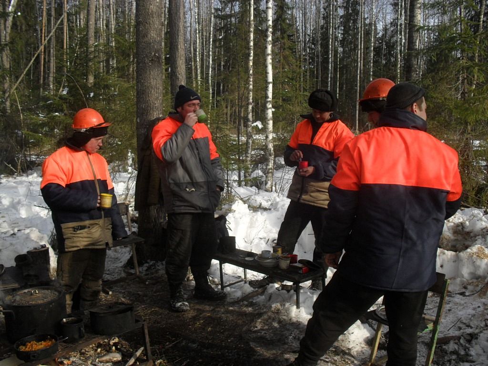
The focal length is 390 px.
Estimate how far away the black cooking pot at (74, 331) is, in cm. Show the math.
Opposite edges: (72, 316), (72, 343)
True span ≈ 19.1 cm
Span in the image = 343 - 316 = 27 px
Distance = focal length × true span / span in the image = 390 × 19.1 / 27 = 275.9 cm
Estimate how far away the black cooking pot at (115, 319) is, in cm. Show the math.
Opposite edges: (89, 319), (136, 319)
True span ≈ 34.4 cm
Span in the image = 136 - 89 = 47 px
Distance = focal length × true span / span in the image = 390 × 34.4 / 47 = 285.4 cm
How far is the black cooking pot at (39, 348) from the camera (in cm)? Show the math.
Opposite edges: (15, 351), (59, 343)
True span ≈ 29.2 cm
Span in the image = √((59 - 15)² + (351 - 343)²) = 45 px
Distance = focal length × true span / span in the image = 390 × 29.2 / 45 = 253.1 cm
